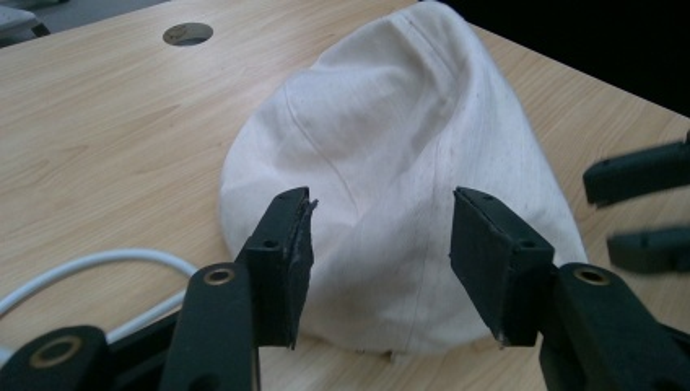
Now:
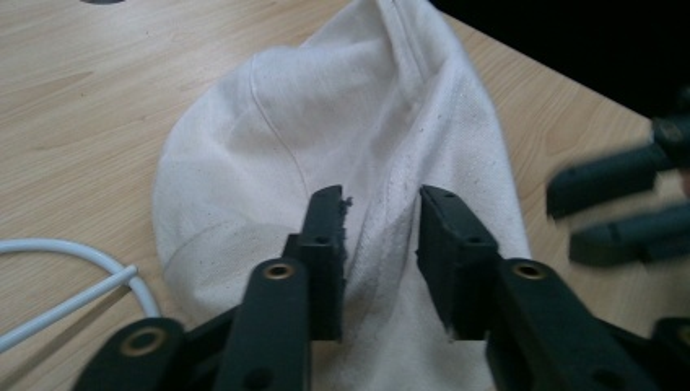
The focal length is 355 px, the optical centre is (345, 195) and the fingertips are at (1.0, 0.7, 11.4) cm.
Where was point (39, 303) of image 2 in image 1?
[141, 304]
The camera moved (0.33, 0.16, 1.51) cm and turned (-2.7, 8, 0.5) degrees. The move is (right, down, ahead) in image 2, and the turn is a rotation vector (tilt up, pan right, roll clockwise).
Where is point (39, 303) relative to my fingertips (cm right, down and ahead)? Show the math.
In image 1: (141, 304)
Lens distortion: small
Corrected for the turn = (141, 304) rotated by (2.7, -8, -0.5) degrees = (73, 298)
Parallax in x = 73 − 39 = 34 px
Pixels from centre = 73 − 345 = -272 px
Depth = (focal length × move right − pixels from centre × move ahead) / parallax = (355 × 0.33 − (-272) × 1.51) / 34 = (117.15 − (-410.72)) / 34 = 527.87 / 34 = 15.5 cm
Right of the camera ≈ -13.5 cm
Down from the camera ≈ 4.8 cm
From the fingertips = (right, down, depth) − fingertips = (-13.5, 4.8, 15.5) − (1.0, 0.7, 11.4) = (-14.5, 4.1, 4.1) cm
Would closing now pinch that exact spot? no
